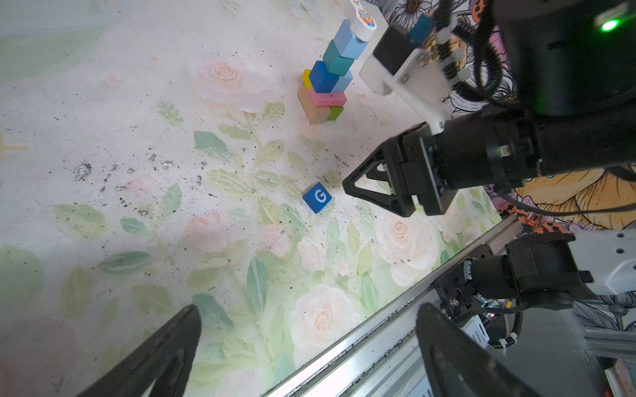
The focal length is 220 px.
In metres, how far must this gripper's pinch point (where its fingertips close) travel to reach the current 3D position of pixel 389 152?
0.142

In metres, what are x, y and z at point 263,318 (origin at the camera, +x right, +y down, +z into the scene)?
(-0.050, 0.127, 0.238)

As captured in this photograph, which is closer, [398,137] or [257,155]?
[398,137]

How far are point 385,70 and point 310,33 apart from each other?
372 mm

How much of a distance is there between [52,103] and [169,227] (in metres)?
0.167

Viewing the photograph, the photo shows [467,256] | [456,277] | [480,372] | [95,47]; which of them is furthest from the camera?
[467,256]

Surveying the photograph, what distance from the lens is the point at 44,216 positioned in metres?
0.193

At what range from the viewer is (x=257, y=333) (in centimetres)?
23.0

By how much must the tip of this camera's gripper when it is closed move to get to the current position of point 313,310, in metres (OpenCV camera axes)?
(0.005, 0.081, 0.170)

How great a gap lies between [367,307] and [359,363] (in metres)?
0.059

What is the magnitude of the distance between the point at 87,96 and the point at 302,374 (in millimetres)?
364

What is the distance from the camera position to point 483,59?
0.542 feet

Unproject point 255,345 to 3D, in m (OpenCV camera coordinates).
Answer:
(-0.055, 0.146, 0.226)

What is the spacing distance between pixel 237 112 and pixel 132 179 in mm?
153

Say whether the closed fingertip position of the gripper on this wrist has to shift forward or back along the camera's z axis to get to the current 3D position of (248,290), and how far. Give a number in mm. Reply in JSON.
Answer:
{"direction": "forward", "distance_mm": 147}

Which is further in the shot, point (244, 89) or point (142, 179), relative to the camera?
point (244, 89)

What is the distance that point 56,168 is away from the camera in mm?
209

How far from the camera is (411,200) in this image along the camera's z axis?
19.8 cm

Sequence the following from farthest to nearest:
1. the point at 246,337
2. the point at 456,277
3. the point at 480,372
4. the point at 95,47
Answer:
the point at 456,277
the point at 95,47
the point at 246,337
the point at 480,372

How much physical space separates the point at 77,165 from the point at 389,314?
0.392m

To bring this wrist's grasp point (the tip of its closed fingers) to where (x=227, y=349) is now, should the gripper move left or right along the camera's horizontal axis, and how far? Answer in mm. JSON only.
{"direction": "left", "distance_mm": 79}

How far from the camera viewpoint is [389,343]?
29.2 centimetres

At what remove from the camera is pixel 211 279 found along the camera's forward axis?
231 millimetres

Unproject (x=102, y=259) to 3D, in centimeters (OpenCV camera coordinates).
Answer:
(-18.5, 5.7, 19.9)

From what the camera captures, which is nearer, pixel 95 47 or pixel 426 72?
pixel 426 72

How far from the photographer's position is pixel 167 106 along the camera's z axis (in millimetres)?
281

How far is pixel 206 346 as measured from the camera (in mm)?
208
